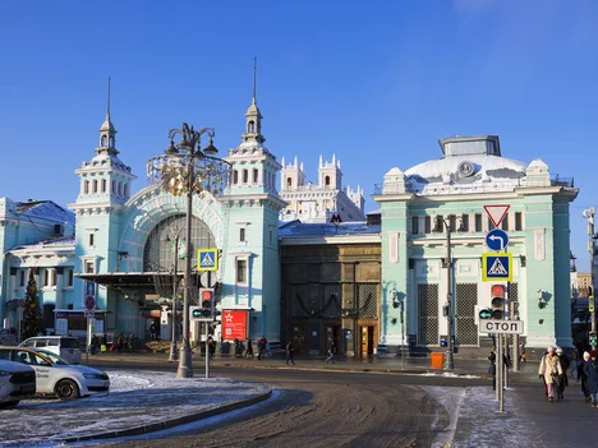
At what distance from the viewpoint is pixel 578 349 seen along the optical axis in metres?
44.1

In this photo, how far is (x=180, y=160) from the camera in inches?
1073

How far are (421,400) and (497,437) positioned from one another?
7.80 metres

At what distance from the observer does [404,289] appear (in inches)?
1791

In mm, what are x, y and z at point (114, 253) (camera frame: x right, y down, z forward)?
(-14063, 2244, 54136)

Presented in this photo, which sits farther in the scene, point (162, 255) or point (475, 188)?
point (162, 255)

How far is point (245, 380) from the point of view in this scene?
25.8 meters

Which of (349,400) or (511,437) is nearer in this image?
(511,437)

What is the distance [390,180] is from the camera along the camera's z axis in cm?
4666

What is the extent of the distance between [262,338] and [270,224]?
949cm

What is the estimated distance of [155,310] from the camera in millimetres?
54280

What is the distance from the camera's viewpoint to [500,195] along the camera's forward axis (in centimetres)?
4482

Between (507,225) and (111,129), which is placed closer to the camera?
(507,225)

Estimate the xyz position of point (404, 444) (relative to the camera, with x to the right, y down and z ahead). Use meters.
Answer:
(1.77, 3.71, 11.78)

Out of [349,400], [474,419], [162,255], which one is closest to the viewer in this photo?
[474,419]

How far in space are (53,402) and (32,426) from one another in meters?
4.67

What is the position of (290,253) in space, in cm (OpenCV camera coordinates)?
(-60, 214, 5137)

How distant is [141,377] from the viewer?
82.6ft

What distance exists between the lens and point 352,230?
52744 mm

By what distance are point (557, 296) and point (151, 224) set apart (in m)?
29.9

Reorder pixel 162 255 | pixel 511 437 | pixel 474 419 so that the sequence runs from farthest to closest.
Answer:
1. pixel 162 255
2. pixel 474 419
3. pixel 511 437

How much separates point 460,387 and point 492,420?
35.0 feet

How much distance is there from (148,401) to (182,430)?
4.21m
